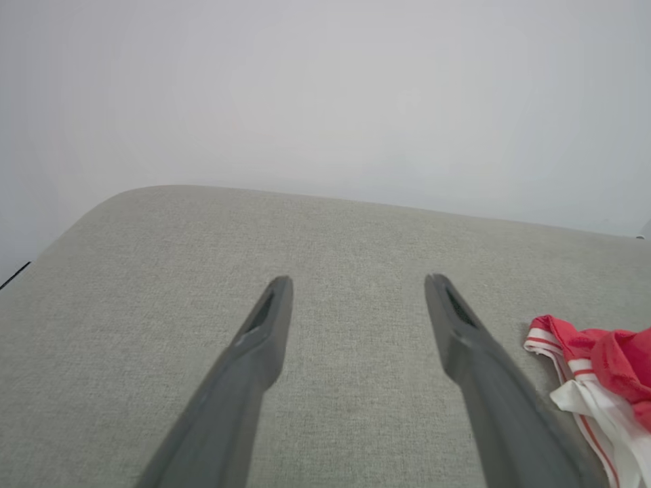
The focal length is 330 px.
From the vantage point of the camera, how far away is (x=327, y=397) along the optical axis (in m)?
0.230

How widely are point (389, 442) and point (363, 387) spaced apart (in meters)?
0.039

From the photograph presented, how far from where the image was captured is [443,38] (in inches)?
18.37

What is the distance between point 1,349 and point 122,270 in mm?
101

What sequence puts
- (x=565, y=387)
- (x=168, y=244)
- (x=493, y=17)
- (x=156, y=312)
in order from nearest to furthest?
1. (x=565, y=387)
2. (x=156, y=312)
3. (x=168, y=244)
4. (x=493, y=17)

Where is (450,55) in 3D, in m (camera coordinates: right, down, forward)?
(0.193, -0.294, 0.481)

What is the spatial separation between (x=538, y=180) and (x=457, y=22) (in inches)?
13.40

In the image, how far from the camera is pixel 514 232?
16.14 inches

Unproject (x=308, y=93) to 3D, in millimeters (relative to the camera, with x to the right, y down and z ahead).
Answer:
(-27, -243, 524)

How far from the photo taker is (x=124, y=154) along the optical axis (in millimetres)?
586

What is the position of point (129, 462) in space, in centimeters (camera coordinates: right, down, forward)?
(-11.4, 12.7, 20.0)

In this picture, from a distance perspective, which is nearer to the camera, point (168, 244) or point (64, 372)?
point (64, 372)

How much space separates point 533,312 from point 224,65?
1.743 feet

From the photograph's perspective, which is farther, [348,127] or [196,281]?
[348,127]

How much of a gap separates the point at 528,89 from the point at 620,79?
164 millimetres

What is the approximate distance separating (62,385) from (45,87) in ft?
1.655

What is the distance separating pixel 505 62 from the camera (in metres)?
0.482

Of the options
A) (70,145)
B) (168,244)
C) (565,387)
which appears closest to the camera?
(565,387)

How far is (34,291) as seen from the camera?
0.975 feet

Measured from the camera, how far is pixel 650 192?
2.022 ft

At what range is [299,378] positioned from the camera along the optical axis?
0.241 metres

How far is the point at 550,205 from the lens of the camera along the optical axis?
2.094 ft
